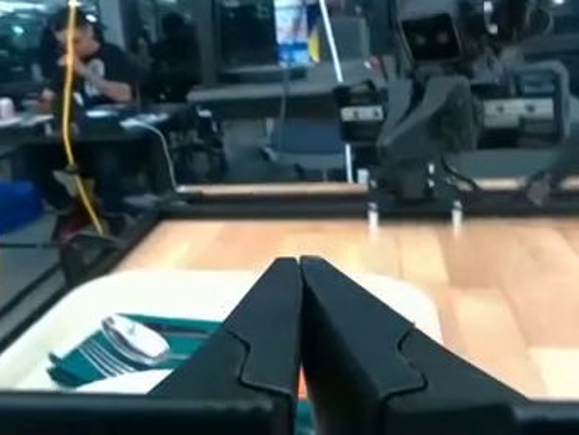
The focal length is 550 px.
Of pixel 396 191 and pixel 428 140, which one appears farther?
pixel 396 191

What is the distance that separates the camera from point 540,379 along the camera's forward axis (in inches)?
17.26

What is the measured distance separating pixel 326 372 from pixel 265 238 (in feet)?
2.159

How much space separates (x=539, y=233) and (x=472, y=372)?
2.300 feet

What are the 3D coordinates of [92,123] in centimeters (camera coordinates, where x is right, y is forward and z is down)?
(-80.3, 214.9, -38.3)

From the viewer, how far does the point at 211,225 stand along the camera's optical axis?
804 millimetres

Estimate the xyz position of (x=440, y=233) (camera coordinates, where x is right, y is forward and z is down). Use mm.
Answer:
(190, 726, 19)

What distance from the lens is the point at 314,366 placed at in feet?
0.297

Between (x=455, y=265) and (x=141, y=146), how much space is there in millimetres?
1939

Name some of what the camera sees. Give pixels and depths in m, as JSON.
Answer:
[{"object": "desk", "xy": [31, 133], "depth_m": 2.158}]

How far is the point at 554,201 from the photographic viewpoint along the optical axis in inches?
29.62

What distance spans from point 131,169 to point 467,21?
86.06 inches

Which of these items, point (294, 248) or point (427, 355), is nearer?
point (427, 355)

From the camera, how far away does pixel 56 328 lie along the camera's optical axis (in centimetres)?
50.6

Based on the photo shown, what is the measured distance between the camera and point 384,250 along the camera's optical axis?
0.683m

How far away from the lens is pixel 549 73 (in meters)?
0.396

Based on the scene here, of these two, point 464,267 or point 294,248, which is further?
point 294,248

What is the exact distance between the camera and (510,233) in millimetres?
713
